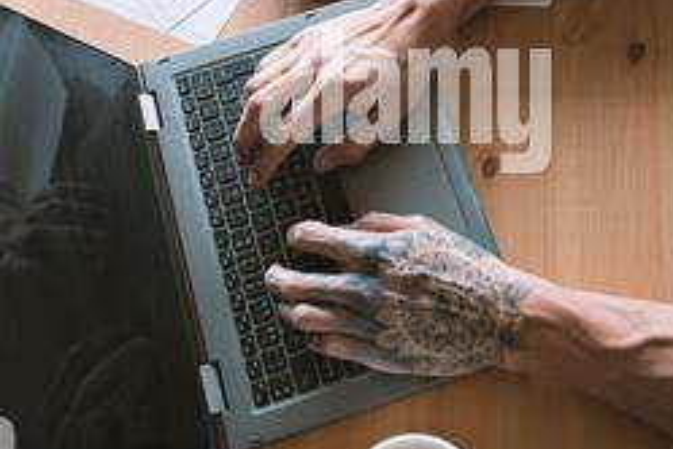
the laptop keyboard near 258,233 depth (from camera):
45.2 inches
